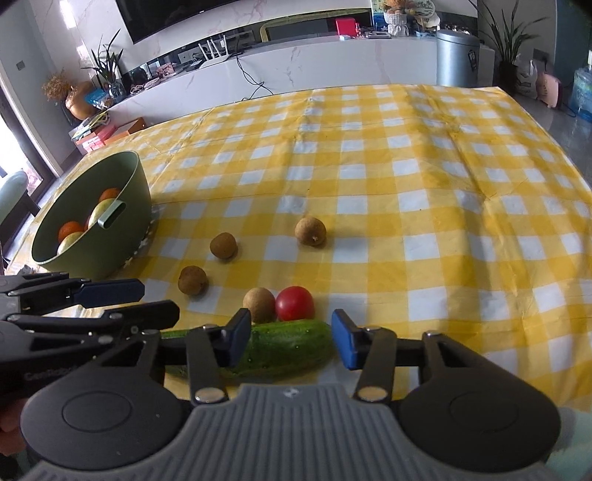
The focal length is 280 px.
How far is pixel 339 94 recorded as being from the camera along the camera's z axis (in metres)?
0.449

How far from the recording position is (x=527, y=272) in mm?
179

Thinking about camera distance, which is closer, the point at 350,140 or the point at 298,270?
the point at 298,270

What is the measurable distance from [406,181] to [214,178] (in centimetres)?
24.2

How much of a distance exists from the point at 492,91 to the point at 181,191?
24.98 inches

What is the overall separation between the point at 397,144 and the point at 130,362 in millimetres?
350

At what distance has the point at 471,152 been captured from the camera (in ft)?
0.951

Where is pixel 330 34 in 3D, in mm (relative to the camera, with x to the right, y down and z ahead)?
(240, -1353, 1353)

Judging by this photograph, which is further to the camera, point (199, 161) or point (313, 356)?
point (199, 161)

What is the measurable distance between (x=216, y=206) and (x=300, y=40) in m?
1.647

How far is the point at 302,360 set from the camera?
6.62 inches

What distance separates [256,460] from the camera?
0.122ft

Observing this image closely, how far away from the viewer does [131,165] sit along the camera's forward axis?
32.3cm

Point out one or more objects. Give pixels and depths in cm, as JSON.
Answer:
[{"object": "bowl", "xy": [93, 259], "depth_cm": 23.7}]

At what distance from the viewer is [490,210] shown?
229 mm

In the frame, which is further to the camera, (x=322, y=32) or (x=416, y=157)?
(x=322, y=32)

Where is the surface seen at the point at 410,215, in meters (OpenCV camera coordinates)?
(0.111, -0.031, 0.244)

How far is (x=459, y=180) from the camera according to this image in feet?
0.840
